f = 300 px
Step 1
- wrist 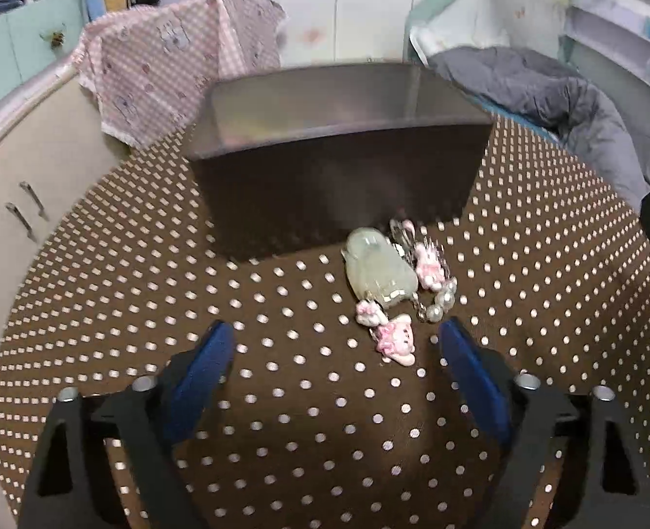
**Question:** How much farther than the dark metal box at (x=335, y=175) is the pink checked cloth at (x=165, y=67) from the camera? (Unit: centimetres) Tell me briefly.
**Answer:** Estimated 50.5cm.

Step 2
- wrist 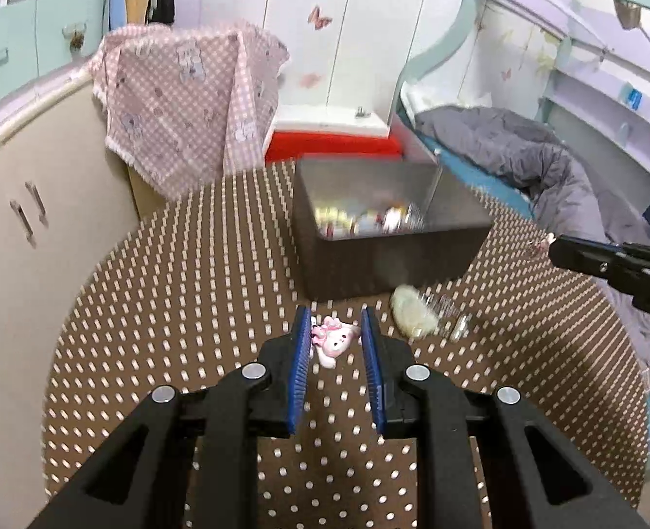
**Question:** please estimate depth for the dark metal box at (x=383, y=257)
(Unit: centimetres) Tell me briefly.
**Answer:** 19.9cm from the camera.

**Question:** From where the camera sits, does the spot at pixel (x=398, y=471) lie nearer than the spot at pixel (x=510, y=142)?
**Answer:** Yes.

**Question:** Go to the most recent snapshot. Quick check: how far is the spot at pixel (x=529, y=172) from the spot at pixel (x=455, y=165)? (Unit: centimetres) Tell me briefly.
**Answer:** ~32.0cm

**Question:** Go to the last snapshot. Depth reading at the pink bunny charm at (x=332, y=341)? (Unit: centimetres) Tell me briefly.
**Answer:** Looks like 12.6cm.

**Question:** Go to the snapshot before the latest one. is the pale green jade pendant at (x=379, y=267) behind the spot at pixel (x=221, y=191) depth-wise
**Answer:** Yes.

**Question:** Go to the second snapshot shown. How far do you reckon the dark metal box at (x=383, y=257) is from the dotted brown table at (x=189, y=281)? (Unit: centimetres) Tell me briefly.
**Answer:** Around 14.6cm.

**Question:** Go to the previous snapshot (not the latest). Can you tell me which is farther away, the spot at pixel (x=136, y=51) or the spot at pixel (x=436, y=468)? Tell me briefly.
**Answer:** The spot at pixel (x=136, y=51) is more distant.

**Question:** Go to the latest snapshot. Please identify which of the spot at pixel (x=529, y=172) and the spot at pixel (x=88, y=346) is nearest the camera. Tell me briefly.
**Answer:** The spot at pixel (x=88, y=346), it seems.

